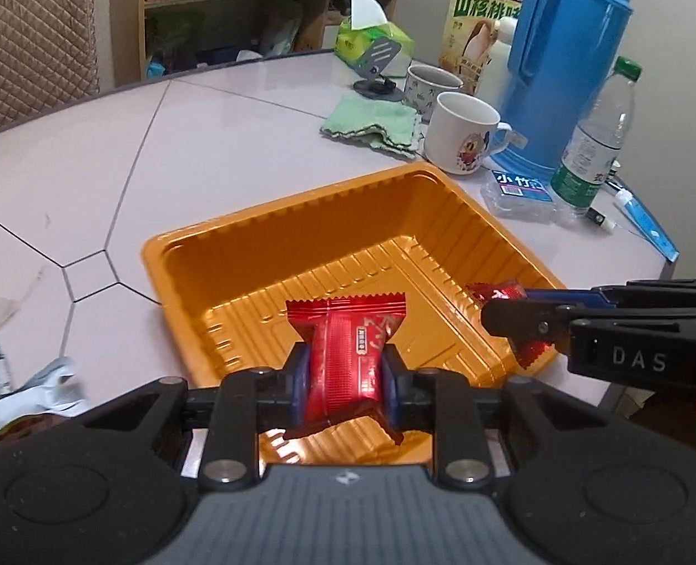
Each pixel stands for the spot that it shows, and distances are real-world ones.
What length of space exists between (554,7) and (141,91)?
1.975ft

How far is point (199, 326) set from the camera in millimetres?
271

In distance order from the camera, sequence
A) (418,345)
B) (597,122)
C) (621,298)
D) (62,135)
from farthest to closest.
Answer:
(62,135)
(597,122)
(418,345)
(621,298)

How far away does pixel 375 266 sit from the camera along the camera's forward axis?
1.237 ft

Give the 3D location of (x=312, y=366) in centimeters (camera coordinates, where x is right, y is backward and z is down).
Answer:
(-1.3, -14.6, 3.0)

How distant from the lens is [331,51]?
2.488 feet

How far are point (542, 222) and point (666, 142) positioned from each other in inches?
25.60

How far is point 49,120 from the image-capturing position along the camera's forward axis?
1.493 feet

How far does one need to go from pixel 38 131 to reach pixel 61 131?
0.046 metres

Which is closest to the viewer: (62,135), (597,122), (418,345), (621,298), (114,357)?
(621,298)

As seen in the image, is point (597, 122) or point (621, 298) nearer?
point (621, 298)

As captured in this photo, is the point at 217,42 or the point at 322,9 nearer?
the point at 322,9

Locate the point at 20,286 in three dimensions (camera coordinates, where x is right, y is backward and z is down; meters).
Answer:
(-0.293, -0.286, 0.010)

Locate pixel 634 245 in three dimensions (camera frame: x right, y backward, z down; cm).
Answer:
(41.5, -49.5, -4.6)

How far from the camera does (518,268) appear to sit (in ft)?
1.080

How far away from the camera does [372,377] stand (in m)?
0.142

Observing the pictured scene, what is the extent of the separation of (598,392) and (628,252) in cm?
26.2

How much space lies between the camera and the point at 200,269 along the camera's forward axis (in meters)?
0.292

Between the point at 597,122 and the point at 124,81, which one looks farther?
the point at 124,81

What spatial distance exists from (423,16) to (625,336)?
141.1 cm

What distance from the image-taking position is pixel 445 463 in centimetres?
6.5

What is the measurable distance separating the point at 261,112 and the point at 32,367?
442 mm

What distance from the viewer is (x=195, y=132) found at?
478 millimetres
